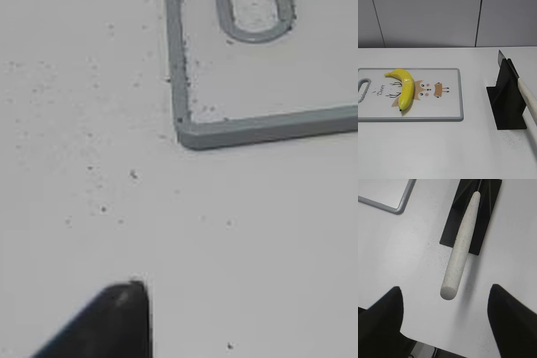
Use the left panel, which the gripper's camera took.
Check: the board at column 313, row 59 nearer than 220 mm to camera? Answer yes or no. No
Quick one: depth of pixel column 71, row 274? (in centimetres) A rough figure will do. 38 cm
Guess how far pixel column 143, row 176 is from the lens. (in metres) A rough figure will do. 0.41 m
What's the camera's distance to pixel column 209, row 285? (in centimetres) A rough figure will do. 37 cm
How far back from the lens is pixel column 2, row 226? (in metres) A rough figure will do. 0.40 m
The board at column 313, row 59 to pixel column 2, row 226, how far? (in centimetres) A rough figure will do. 17 cm
